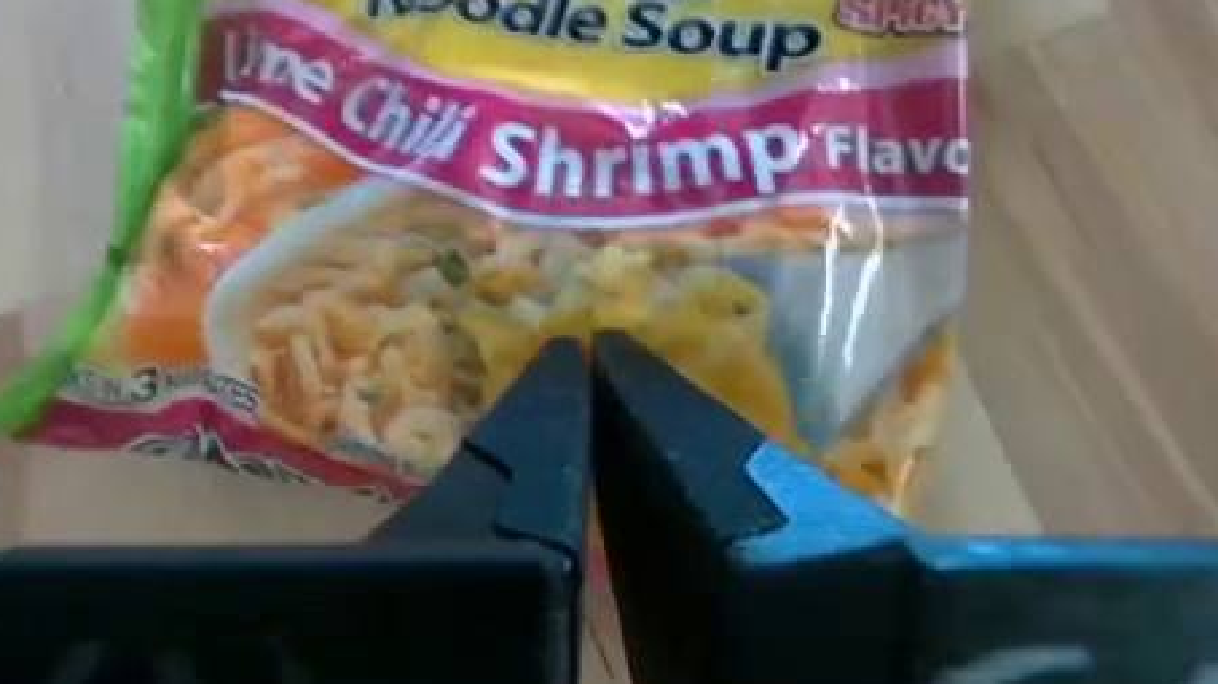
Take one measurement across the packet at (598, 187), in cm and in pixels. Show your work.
Real size ≈ 13.2 cm
Edges: (123, 130), (965, 232)
Size in pixels = √((965 - 123)² + (232 - 130)²) = 848 px
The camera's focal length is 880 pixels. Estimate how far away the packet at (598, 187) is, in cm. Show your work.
Depth = focal length · real size / size in pixels = 880 · 13.2 / 848 = 13.7 cm
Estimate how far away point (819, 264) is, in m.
0.116
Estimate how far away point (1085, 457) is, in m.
0.123
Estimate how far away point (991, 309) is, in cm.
13.2
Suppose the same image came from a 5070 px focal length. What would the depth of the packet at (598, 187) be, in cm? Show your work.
Depth = focal length · real size / size in pixels = 5070 · 13.2 / 848 = 78.9 cm
